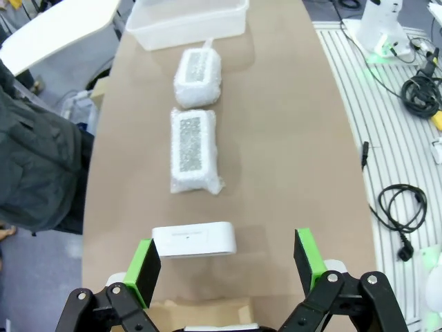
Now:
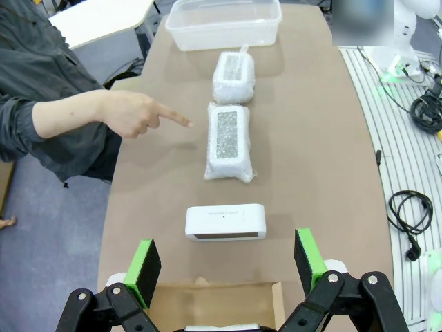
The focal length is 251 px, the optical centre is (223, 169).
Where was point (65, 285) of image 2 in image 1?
[68, 289]
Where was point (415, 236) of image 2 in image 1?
[407, 234]
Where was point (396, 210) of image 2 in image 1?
[386, 207]
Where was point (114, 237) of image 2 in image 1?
[91, 256]
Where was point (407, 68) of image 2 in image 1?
[395, 47]
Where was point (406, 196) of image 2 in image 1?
[397, 191]
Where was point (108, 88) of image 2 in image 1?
[91, 89]
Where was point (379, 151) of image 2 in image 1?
[366, 143]
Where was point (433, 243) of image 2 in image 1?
[428, 240]
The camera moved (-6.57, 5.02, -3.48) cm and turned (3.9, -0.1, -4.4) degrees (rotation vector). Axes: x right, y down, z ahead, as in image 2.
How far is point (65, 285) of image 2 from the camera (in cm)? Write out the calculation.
Match in image 1: (68, 289)
Lens distortion: too large to triangulate
Estimated depth: about 134.5 cm
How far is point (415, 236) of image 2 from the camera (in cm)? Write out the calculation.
Match in image 1: (407, 234)
Lens distortion: too large to triangulate
Estimated depth: about 51.3 cm
